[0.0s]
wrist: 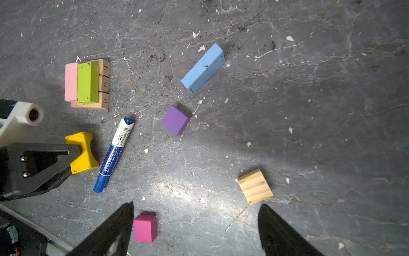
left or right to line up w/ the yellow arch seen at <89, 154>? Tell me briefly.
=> Left, judging by the image.
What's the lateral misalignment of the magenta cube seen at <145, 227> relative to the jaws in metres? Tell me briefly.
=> Estimate: 0.073 m to the left.
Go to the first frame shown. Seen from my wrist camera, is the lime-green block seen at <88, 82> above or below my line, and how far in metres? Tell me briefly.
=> Target offset 0.046 m up.
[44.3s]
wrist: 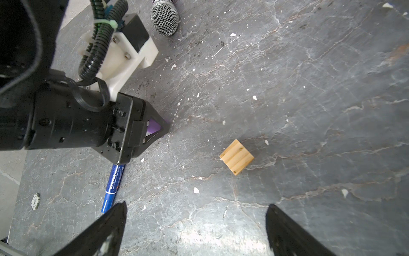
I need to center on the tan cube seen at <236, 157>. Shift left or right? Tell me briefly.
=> Right, that's it.
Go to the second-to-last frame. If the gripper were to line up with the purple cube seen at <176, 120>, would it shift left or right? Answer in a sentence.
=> That's left.
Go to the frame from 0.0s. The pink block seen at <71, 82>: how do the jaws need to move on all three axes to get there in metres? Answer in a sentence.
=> Head 0.209 m to the left, 0.045 m up and 0.190 m forward.
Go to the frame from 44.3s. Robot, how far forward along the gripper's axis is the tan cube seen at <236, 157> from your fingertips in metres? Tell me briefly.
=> Something like 0.077 m.
